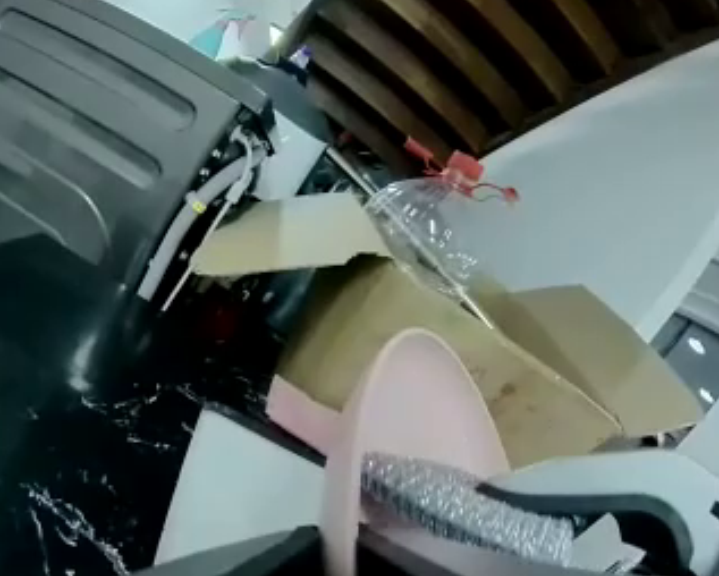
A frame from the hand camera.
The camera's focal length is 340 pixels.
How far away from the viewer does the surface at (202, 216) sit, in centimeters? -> approximately 50.8 centimeters
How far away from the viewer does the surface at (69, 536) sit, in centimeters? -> approximately 11.3 centimeters
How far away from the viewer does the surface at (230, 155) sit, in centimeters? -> approximately 51.0 centimeters
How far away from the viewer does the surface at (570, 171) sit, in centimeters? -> approximately 146.9 centimeters
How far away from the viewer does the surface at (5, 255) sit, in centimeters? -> approximately 24.8 centimeters
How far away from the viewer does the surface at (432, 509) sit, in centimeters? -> approximately 9.9 centimeters
